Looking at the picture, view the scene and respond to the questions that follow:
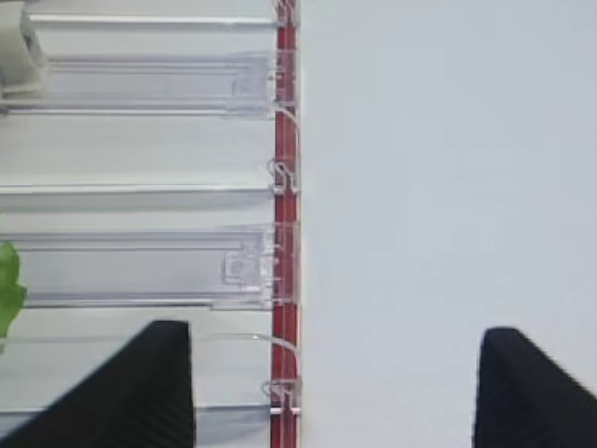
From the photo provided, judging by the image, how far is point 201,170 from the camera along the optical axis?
370 millimetres

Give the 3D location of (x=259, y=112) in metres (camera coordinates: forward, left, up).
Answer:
(0.392, 0.019, 0.056)

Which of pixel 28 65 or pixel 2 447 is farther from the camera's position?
pixel 28 65

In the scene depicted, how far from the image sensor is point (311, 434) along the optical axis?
29.7 cm

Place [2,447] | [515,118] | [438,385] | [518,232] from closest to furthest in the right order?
1. [2,447]
2. [438,385]
3. [518,232]
4. [515,118]

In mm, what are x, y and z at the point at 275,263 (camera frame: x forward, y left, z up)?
(339, 10, -17)

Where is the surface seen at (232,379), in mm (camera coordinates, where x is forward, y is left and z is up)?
(310, 25, -60)

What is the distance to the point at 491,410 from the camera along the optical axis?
0.110 meters

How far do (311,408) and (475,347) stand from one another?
7.1 centimetres

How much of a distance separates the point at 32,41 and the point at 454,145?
0.207 meters

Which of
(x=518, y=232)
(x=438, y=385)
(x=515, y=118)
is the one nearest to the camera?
(x=438, y=385)

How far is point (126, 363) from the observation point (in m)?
0.102

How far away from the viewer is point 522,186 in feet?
1.200

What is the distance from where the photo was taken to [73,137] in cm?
38.1

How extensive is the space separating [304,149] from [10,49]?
14.2 cm

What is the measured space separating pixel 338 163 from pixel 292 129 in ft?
0.101

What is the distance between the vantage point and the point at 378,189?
1.194 ft

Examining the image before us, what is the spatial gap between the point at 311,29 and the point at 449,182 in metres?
0.125

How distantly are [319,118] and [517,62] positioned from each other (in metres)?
0.115

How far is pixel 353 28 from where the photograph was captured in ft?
1.412

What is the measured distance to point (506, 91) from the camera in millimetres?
402

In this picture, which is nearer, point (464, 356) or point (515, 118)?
point (464, 356)

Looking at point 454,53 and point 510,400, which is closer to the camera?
point 510,400
